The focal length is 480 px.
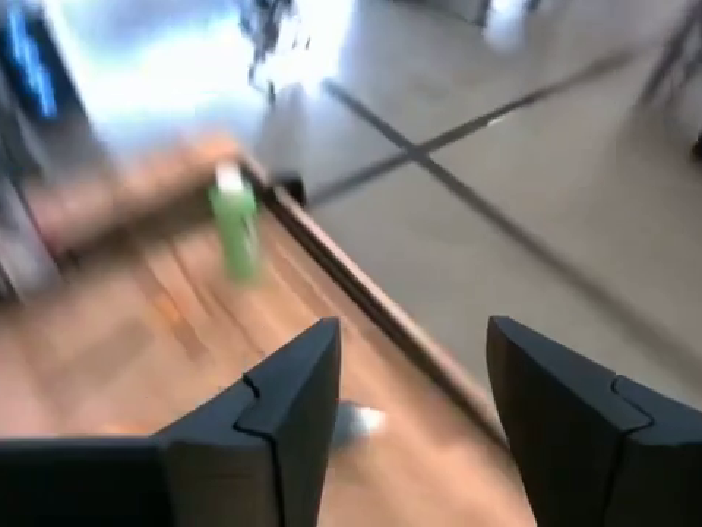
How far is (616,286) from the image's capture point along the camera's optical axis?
1.80 meters

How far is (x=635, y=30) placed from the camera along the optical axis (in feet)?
10.71

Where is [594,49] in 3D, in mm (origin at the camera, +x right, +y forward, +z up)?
(1633, 3060, 1437)

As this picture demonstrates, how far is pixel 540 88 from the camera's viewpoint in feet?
8.89

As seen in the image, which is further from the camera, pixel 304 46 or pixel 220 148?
pixel 304 46

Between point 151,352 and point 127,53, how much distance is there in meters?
2.68

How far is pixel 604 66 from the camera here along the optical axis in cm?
291.0

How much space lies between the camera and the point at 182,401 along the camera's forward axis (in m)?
0.55

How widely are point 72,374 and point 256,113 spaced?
205.5 centimetres

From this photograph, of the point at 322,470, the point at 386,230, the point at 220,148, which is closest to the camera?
the point at 322,470

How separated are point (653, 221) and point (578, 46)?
1660 millimetres

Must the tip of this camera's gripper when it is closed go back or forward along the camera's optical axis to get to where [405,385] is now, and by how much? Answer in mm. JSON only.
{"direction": "forward", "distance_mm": 460}

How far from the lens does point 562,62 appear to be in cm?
292.6

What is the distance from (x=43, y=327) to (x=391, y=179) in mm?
1694

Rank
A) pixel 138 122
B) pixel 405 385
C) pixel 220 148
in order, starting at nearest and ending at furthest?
pixel 405 385
pixel 220 148
pixel 138 122

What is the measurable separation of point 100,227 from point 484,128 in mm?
2129

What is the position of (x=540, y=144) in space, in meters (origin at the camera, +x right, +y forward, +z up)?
(0.969, 2.367, 0.610)

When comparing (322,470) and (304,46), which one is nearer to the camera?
(322,470)

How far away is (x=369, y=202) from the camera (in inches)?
79.70

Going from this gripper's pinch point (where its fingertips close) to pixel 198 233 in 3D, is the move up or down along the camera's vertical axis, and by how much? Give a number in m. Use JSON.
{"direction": "up", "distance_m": 0.061}

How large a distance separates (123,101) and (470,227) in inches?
71.36

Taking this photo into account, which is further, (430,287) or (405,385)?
(430,287)

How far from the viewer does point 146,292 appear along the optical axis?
2.095 ft

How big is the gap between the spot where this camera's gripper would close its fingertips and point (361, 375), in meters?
0.48

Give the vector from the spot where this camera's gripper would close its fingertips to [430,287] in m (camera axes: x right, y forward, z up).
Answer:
(0.279, 1.641, -0.071)

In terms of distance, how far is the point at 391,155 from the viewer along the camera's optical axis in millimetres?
2245

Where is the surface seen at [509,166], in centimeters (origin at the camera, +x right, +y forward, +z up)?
(76.5, 224.2, 46.8)
